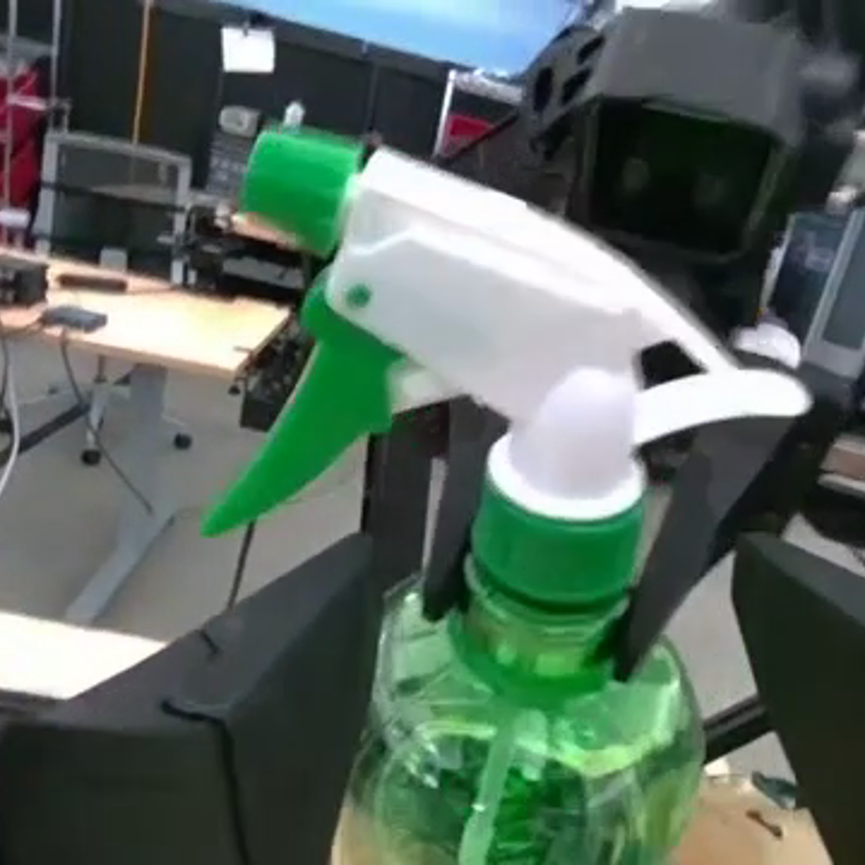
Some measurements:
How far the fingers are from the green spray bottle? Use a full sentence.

Distance from the claw tips to the green spray bottle is estimated at 53 mm.

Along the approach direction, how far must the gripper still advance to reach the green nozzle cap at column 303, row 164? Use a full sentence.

In the pointing direction, the distance still to close between the jaws and the green nozzle cap at column 303, row 164 is 17 mm.

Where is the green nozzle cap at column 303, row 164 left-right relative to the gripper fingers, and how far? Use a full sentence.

The horizontal offset in the image from the tool tip to the green nozzle cap at column 303, row 164 is 36 mm to the left.

